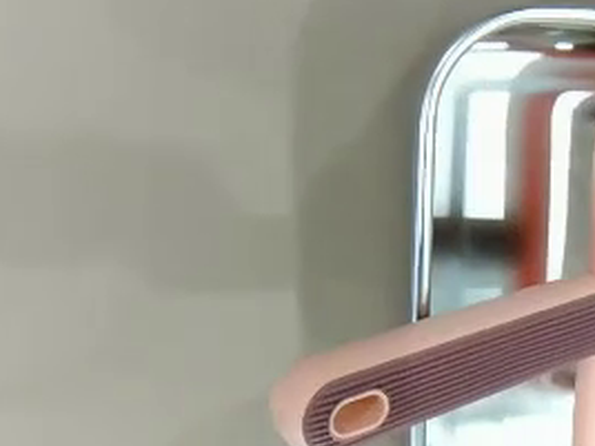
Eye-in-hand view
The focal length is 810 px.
Prompt: Can you measure the spot at pixel <440, 331> to the spot at pixel <513, 49>? (Unit: mm) No need to be exact. Leave out the unit.
Response: 99

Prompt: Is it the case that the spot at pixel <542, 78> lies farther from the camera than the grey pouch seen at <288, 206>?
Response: not in view

Prompt: how much behind the spot at pixel <316, 433> is the spot at pixel <101, 194>
(Unit: mm) No need to be exact. Leave out the unit.
Response: 74

Prompt: How far away from the viewer does the pink lint roller seen at <582, 322> sit? (Unit: mm) No need to be exact. Leave out the unit.
Response: 216

